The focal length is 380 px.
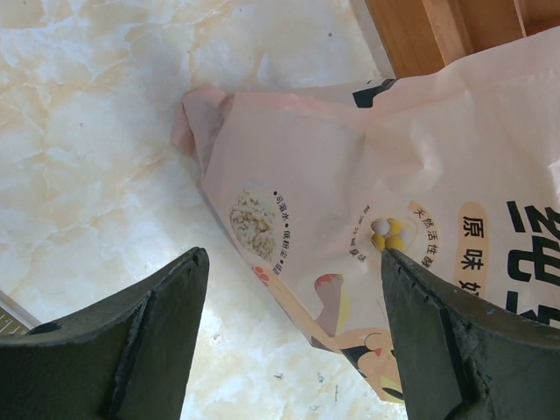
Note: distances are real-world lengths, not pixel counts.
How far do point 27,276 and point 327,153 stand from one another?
0.18 meters

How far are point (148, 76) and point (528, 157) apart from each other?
199mm

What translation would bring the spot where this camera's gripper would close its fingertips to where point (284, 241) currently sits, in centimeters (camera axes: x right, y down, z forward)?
(-0.3, -0.4, 3.4)

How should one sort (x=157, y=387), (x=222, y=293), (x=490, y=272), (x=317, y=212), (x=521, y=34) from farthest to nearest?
(x=521, y=34)
(x=222, y=293)
(x=317, y=212)
(x=490, y=272)
(x=157, y=387)

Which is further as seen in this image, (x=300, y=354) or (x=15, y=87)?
(x=300, y=354)

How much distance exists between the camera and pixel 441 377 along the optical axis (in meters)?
0.09

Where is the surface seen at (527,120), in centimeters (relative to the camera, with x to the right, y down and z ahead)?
(8.6, -3.1, 12.8)

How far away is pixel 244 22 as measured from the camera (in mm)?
242

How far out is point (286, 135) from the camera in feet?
0.59

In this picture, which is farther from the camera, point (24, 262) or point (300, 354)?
point (300, 354)

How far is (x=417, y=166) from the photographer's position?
0.490 feet

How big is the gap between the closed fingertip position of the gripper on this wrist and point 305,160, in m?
0.05

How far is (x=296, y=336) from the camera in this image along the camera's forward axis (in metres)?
0.29

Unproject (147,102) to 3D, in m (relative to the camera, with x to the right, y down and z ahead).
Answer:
(-0.078, -0.063, 0.225)

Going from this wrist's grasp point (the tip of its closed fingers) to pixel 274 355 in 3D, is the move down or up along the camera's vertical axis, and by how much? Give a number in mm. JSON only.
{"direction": "down", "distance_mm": 90}

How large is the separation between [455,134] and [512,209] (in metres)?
0.04

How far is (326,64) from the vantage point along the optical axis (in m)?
0.27

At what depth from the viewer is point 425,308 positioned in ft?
0.32

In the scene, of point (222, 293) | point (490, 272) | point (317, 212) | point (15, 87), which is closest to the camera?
point (490, 272)

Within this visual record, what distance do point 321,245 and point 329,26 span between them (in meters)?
0.17

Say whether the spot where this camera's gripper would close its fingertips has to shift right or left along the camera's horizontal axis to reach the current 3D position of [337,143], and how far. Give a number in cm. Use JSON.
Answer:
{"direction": "right", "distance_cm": 2.0}

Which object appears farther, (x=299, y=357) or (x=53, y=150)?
(x=299, y=357)

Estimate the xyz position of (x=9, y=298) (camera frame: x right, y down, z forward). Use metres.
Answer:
(-0.147, 0.048, 0.209)

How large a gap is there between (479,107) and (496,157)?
0.02m

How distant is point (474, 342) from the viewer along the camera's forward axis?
0.236 feet

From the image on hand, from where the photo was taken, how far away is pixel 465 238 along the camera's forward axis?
14.2cm

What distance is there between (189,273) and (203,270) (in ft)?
0.07
